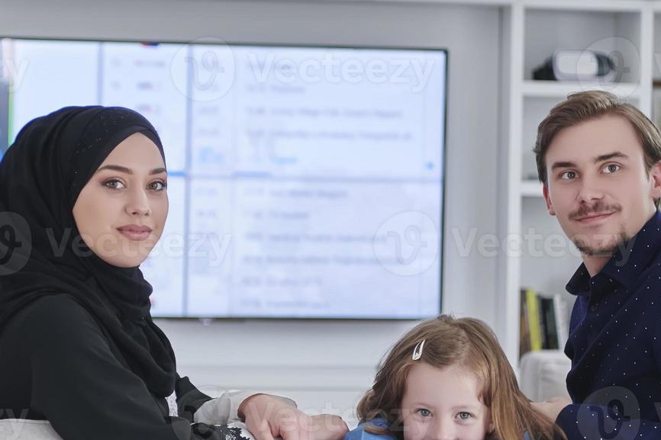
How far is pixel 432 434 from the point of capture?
1349 millimetres

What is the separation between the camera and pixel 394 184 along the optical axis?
4156 millimetres

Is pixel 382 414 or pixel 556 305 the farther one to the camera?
pixel 556 305

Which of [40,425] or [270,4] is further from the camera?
[270,4]

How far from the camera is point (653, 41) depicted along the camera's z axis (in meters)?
4.52

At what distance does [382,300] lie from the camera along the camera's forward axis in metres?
4.15

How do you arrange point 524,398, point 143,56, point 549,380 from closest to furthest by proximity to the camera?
point 524,398 → point 549,380 → point 143,56

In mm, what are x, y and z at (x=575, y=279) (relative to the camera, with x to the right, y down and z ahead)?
(417, 102, 1739)

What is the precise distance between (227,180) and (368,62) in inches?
29.9

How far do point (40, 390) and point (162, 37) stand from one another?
3089 mm

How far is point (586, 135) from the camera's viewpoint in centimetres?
153

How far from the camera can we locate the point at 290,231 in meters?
4.09

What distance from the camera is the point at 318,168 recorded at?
4.12m

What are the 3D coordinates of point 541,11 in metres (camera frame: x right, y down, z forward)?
(0.90, -0.89, 4.41)

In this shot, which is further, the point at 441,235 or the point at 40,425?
the point at 441,235

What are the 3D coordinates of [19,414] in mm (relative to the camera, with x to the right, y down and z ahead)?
(-439, 275, 1375)

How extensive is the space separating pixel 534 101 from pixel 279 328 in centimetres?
146

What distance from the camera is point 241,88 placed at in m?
4.07

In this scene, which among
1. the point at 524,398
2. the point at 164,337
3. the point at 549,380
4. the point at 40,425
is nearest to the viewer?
the point at 40,425

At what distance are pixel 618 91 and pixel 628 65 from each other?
0.68 feet

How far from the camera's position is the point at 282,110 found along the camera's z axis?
410cm

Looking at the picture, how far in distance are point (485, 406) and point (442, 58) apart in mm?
3007

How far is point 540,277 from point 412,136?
0.85m
